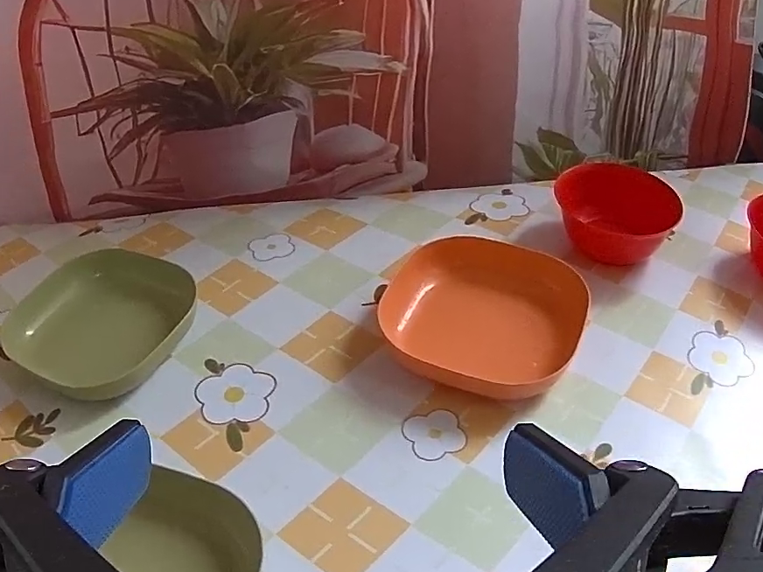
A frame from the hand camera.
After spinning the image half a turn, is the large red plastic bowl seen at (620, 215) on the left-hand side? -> Yes
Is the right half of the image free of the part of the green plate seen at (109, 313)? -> Yes
